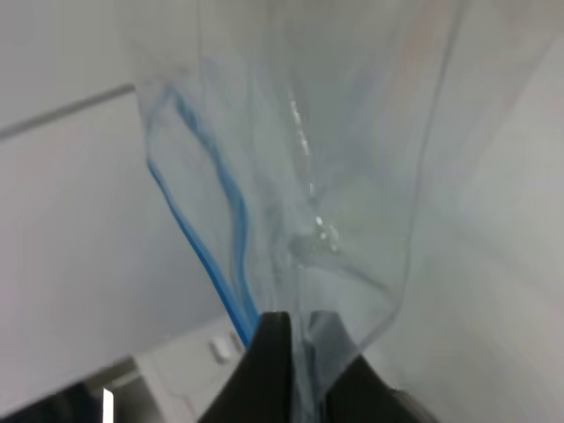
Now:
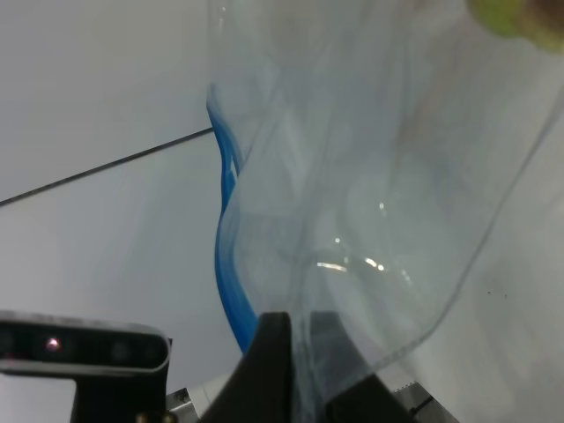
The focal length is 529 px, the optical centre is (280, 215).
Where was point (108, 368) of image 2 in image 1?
on the gripper
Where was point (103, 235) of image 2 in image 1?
[15, 208]
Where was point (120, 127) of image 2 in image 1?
[24, 91]
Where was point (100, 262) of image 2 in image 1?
[15, 236]
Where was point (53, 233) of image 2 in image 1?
out of view
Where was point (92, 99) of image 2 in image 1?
out of view
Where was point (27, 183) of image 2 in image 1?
out of view
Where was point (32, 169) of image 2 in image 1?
out of view
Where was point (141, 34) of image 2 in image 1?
out of view
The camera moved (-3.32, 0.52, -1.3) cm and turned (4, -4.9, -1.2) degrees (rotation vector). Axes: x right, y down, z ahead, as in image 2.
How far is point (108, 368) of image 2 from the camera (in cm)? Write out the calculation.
Same point in image 1: it moves with the camera, so can't triangulate
Depth by eye ~ 11.3 cm
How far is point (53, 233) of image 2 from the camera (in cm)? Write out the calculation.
Same point in image 1: out of view, so can't triangulate
Depth by eye ~ 62.8 cm
